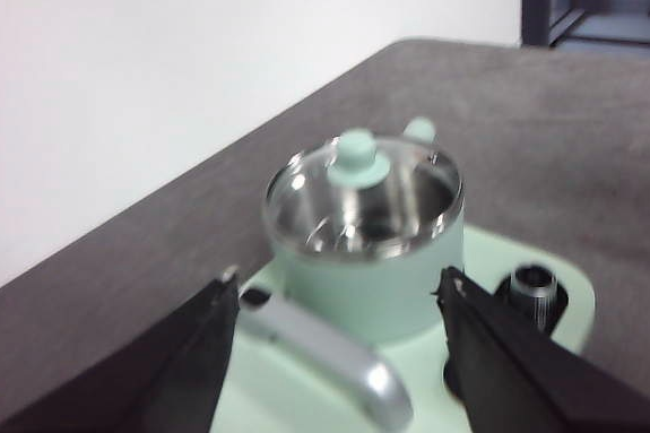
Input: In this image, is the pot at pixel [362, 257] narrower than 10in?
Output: yes
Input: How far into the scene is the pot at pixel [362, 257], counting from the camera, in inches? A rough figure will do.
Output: The pot at pixel [362, 257] appears at a camera distance of 14in.
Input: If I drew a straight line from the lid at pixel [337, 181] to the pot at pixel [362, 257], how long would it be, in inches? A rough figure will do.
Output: The actual distance between the lid at pixel [337, 181] and the pot at pixel [362, 257] is close to 3in.
